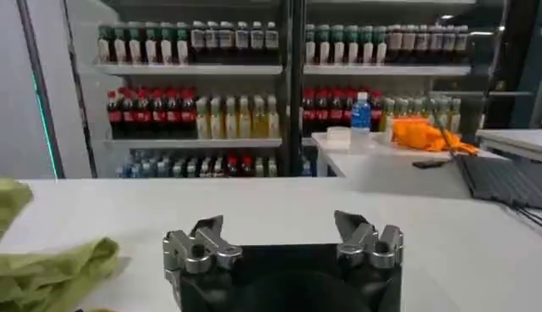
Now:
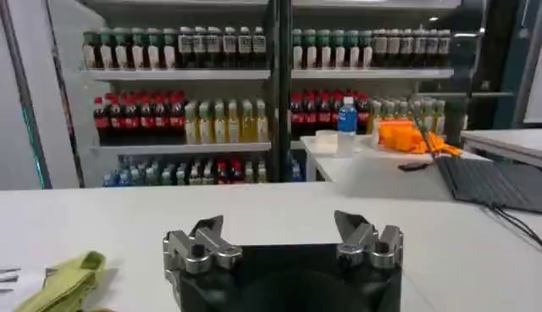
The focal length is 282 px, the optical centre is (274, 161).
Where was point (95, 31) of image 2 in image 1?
[109, 25]
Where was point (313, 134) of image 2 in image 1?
[325, 130]
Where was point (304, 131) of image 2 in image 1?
[316, 128]
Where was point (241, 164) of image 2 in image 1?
[252, 159]
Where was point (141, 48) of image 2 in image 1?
[154, 43]
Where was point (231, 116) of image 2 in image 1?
[242, 112]
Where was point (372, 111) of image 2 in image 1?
[385, 108]
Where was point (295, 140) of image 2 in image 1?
[307, 136]
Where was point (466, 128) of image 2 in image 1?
[482, 127]
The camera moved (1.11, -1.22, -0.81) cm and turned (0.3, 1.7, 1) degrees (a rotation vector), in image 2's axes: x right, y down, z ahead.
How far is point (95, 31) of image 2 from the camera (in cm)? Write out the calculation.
In image 1: (109, 25)
Lens distortion: small
Corrected for the turn = (109, 25) rotated by (-0.3, -1.7, -1) degrees = (96, 27)
Disparity in y = 27 - 31 = -4 px, too small to triangulate
Depth by eye ~ 129.2 cm
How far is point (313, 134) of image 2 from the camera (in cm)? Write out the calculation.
In image 1: (325, 130)
Lens distortion: small
Corrected for the turn = (325, 130) rotated by (-0.3, -1.7, -1) degrees = (316, 131)
Disparity in x = 316 - 313 = 3 px, too small to triangulate
Depth by eye ~ 151.0 cm
